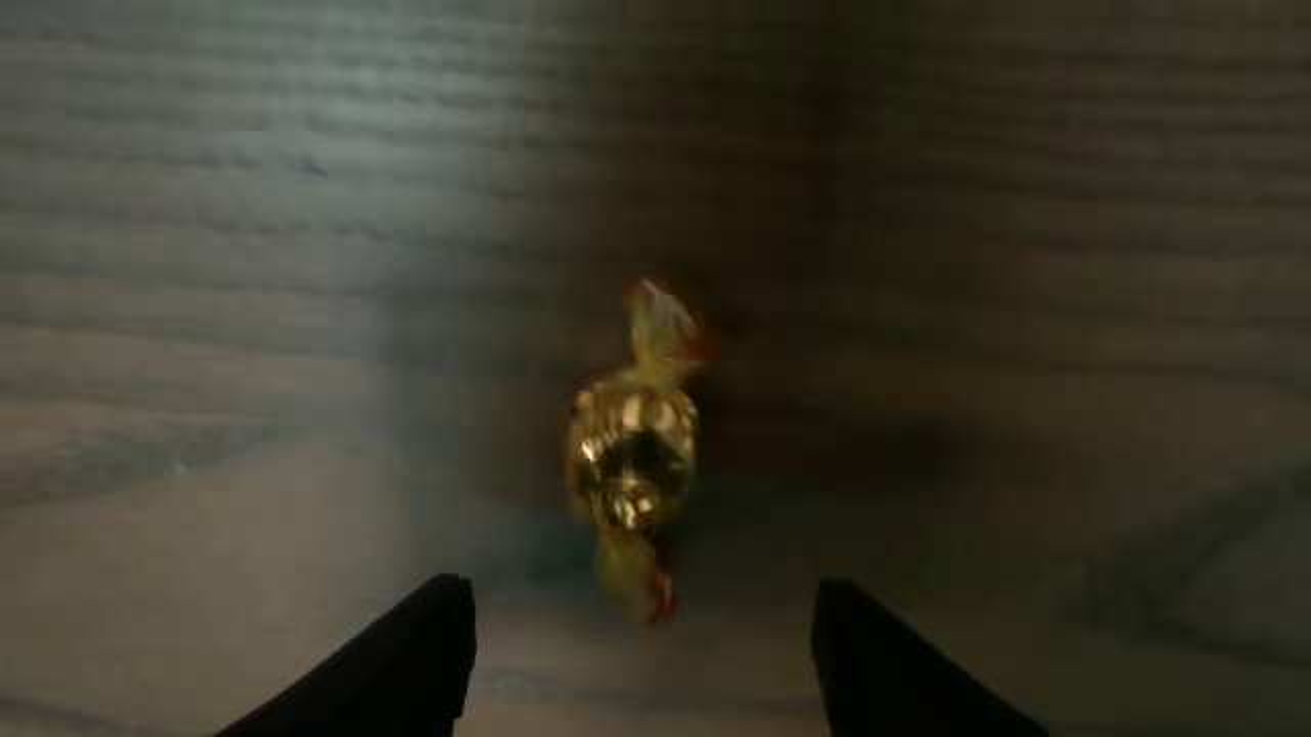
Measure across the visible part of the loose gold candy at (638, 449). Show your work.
Real size ≈ 1.9 cm
Edge pixels: (563, 443), (694, 455)
Apparent size = √((694 - 563)² + (455 - 443)²) = 132 px
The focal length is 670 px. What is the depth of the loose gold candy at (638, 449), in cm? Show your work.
Distance = focal length · real size / apparent size = 670 · 1.9 / 132 = 9.6 cm
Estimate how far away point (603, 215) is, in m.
0.098
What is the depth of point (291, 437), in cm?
10.8
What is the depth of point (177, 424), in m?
0.106
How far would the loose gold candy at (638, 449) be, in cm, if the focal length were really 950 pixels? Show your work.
Distance = focal length · real size / apparent size = 950 · 1.9 / 132 = 13.7 cm
